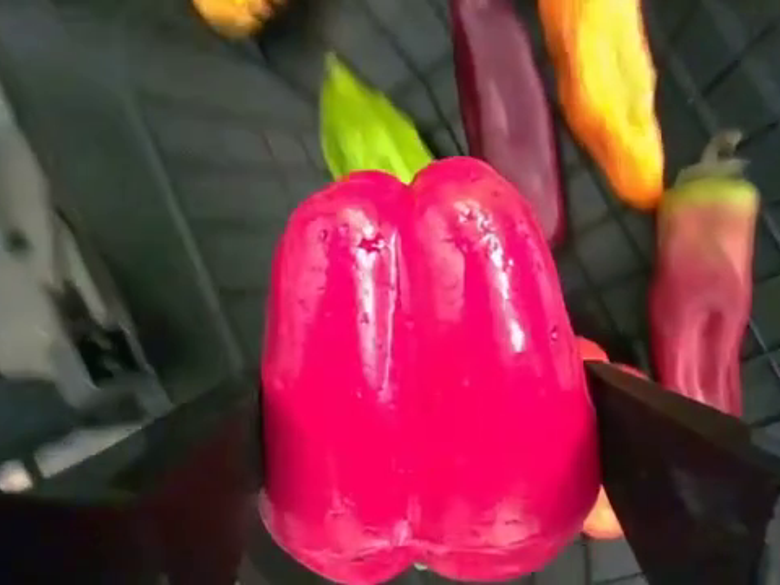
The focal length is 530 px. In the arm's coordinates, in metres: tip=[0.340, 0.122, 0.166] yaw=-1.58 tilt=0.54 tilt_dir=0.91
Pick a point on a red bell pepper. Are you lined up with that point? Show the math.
Red bell pepper: at (424, 358)
Going straight down, the gripper lands at: (435, 383)
Gap right in the image ≈ 0.005 m (as if seen from straight overhead; perspective puts the point's pixel left of the landing spot)
Gap up in the image ≈ 0.009 m
Image right, in the arm's axes = (cos(yaw), sin(yaw)) = (cos(-1.58), sin(-1.58)) = (-0.009, -1.000)
Image up, in the arm's axes = (-sin(yaw), cos(yaw)) = (1.000, -0.009)
Move = gap right · image right + gap up · image up = 0.005 · (-0.009, -1.000) + 0.009 · (1.000, -0.009) = (0.009, -0.005) m
Goal = tip + move = (0.340, 0.122) + (0.009, -0.005) = (0.349, 0.117) m
Distance to move = √(0.009² + (-0.005)²) = 0.010 m
Lined up (within 0.02 m)? 0.010 < 0.02, so yes
